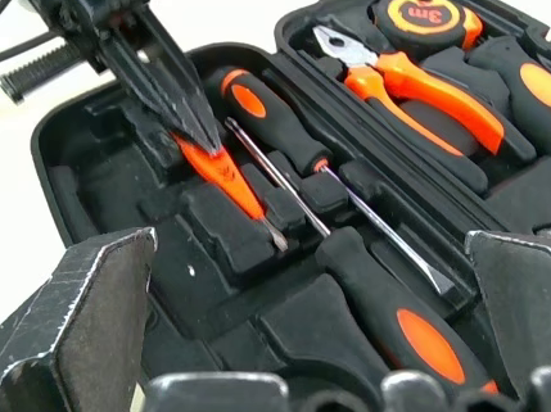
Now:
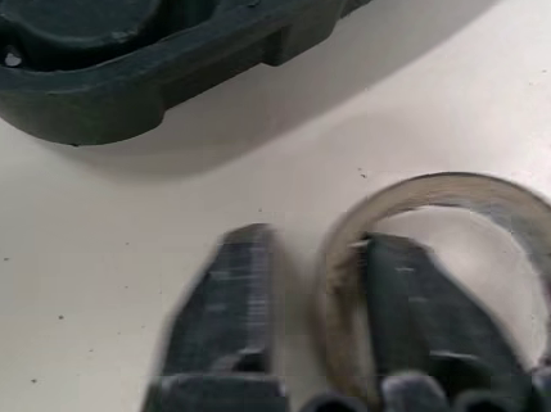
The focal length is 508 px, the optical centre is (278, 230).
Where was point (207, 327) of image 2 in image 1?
on the gripper
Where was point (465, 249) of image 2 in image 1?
out of view
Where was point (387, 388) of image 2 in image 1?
on the gripper
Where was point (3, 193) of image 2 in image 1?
out of view
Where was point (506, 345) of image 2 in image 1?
on the gripper
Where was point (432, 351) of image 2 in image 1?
on the gripper
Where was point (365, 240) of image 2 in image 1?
out of view
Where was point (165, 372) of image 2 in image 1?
on the gripper
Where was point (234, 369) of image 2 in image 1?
on the gripper
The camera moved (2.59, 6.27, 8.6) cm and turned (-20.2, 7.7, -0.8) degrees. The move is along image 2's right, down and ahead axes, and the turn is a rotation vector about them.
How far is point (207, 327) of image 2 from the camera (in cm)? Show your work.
Same point in image 1: it moves with the camera, so can't triangulate
Estimated depth ≈ 7.1 cm
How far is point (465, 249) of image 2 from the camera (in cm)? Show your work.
Same point in image 1: out of view, so can't triangulate
Estimated depth ≈ 11.5 cm
